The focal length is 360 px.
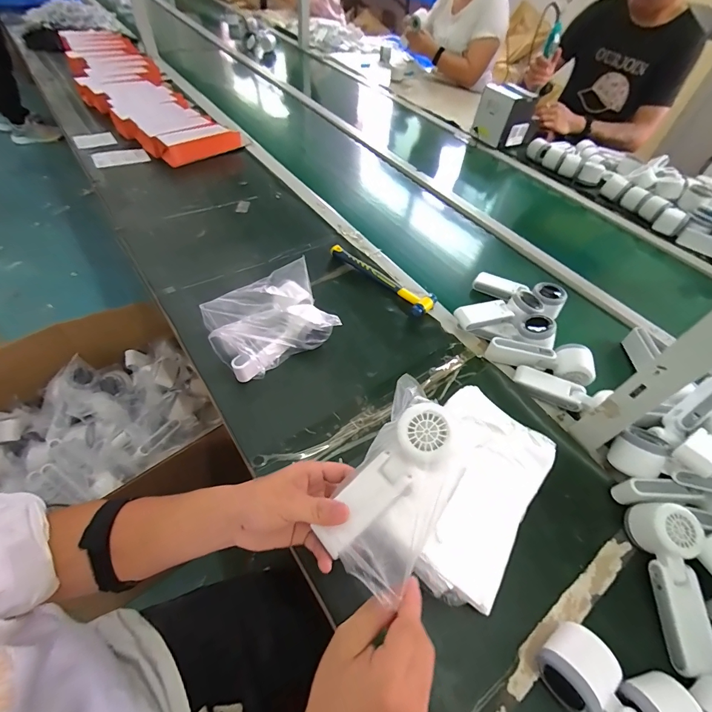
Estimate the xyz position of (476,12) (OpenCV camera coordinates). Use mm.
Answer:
(463, -1324, 1384)

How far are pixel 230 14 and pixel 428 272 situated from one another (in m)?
1.73

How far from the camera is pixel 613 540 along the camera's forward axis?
454 mm

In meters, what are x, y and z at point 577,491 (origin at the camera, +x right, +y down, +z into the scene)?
(0.297, 0.182, 0.481)

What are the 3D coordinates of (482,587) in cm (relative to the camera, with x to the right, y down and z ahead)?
(13.4, 24.4, 37.9)

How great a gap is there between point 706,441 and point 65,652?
2.541ft

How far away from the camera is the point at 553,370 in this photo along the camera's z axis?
591 mm

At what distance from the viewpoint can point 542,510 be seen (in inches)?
18.38

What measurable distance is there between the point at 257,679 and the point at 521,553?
0.38 metres

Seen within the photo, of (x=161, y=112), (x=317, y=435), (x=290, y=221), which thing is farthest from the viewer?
(x=161, y=112)

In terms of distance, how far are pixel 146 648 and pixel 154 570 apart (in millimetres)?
193

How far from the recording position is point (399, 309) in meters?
0.69

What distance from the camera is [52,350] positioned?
0.77 metres

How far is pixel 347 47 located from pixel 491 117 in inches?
40.33

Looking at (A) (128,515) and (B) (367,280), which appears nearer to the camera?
(A) (128,515)

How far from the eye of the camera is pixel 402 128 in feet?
5.64

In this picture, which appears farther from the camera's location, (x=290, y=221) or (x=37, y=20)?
(x=37, y=20)

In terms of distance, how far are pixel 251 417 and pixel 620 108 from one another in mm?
1619

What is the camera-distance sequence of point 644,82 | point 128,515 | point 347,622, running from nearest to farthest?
point 347,622 < point 128,515 < point 644,82

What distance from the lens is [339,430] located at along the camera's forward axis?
516 mm

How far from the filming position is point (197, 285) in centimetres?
66.9

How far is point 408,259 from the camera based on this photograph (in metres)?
1.51
